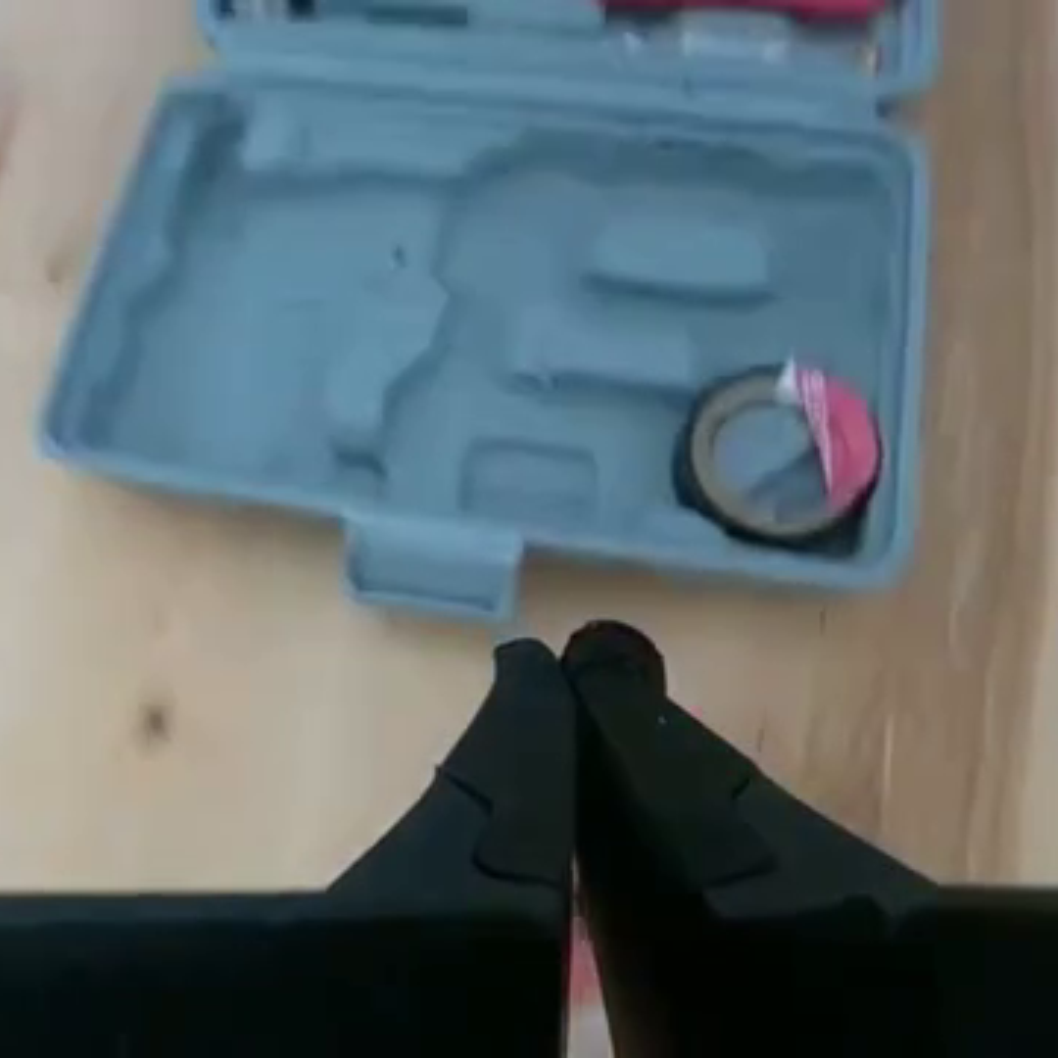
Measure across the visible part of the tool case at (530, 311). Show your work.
Real size ≈ 21.5 cm
Edges: (80, 311), (924, 311)
Apparent size = 924 - 80 = 844 px
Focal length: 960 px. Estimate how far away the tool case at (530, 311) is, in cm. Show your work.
Distance from the camera = focal length · real size / apparent size = 960 · 21.5 / 844 = 24.5 cm
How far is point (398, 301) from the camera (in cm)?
25.2
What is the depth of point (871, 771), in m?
0.218
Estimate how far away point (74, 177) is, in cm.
28.3
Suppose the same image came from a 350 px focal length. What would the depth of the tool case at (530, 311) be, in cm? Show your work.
Distance from the camera = focal length · real size / apparent size = 350 · 21.5 / 844 = 8.9 cm
